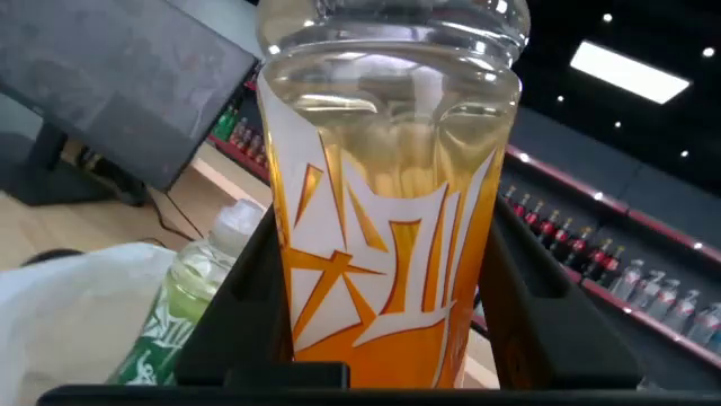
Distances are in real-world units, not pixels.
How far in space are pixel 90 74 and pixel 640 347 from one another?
228.3cm

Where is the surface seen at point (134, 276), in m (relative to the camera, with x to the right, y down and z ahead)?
(-0.212, 0.070, 0.350)

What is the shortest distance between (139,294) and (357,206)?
363mm

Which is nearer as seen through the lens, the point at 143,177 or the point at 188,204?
the point at 143,177

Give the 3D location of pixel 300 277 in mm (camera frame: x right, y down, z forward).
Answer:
(-13, 17, 83)

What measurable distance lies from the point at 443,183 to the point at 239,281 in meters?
0.051

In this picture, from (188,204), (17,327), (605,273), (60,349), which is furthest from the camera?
(605,273)

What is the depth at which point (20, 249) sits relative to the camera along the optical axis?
46.7 cm

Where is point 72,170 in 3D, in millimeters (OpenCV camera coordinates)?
(-537, -63, 694)

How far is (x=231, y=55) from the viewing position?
2.080ft

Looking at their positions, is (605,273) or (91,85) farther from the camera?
(605,273)

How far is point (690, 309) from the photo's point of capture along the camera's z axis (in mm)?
1685

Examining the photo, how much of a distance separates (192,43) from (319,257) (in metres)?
0.678

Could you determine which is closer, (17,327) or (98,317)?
(17,327)

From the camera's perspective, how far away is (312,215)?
0.271 ft

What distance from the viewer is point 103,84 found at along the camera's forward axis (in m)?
0.612

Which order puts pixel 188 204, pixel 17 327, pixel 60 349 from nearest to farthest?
pixel 17 327, pixel 60 349, pixel 188 204

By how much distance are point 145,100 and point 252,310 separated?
66.2 centimetres

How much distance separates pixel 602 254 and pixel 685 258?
1.377ft

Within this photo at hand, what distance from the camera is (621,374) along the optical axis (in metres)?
0.062

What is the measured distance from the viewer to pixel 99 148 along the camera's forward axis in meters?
0.599

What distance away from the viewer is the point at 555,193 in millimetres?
2006

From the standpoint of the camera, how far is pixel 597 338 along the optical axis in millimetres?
67
